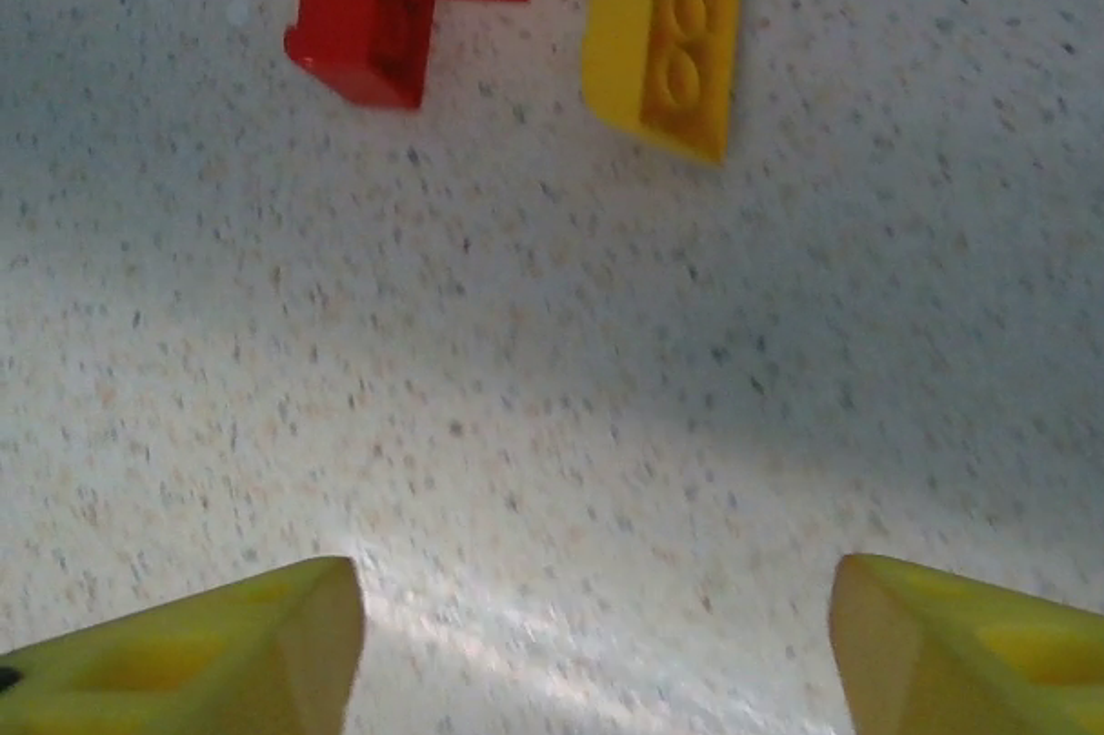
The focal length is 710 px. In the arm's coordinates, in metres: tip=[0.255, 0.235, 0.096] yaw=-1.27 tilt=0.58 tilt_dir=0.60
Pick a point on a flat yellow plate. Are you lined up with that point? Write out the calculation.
Flat yellow plate: pixel (664, 13)
Going straight down, the gripper lands at: (657, 499)
Offset right in the image ≈ 0.007 m
Offset up in the image ≈ 0.108 m
Image right, in the arm's axes = (cos(yaw), sin(yaw)) = (cos(-1.27), sin(-1.27)) = (0.296, -0.955)
Image up, in the arm's axes = (-sin(yaw), cos(yaw)) = (0.955, 0.296)
Move = offset right · image right + offset up · image up = 0.007 · (0.296, -0.955) + 0.108 · (0.955, 0.296) = (0.105, 0.025) m
Goal = tip + move = (0.255, 0.235) + (0.105, 0.025) = (0.360, 0.260) m
Distance to move = √(0.105² + 0.025²) = 0.108 m
Lined up (within 0.02 m)? 0.108 ≥ 0.02, so no
